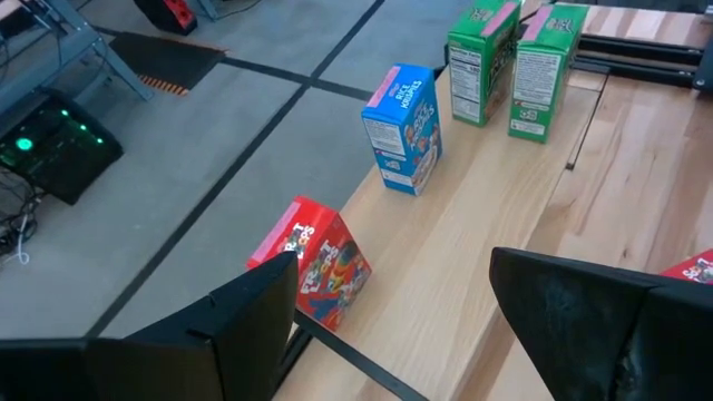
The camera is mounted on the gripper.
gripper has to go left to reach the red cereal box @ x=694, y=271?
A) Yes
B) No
B
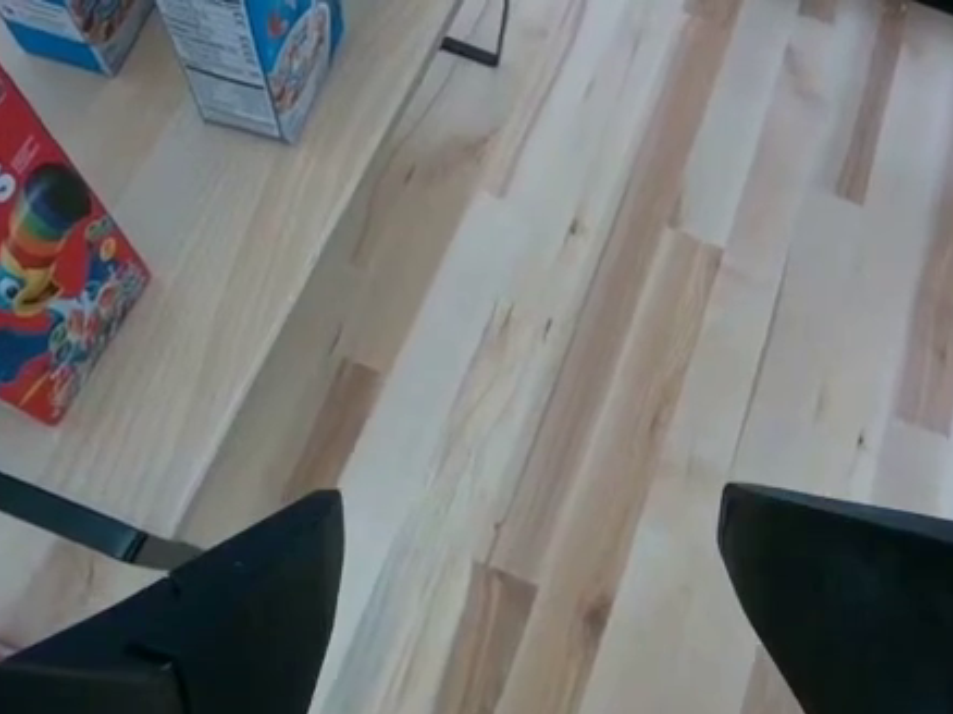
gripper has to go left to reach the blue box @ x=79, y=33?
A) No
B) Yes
B
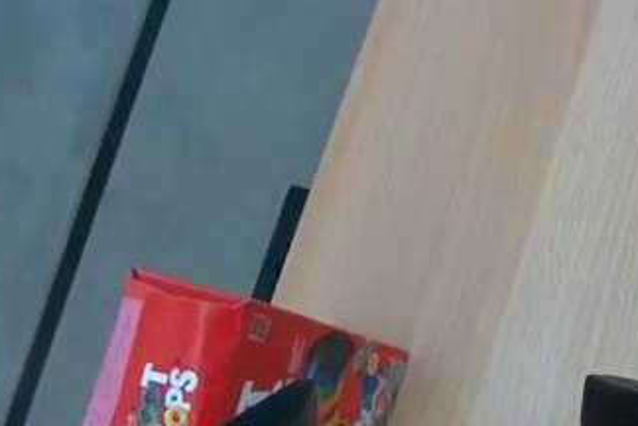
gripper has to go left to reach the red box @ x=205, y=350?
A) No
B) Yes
B
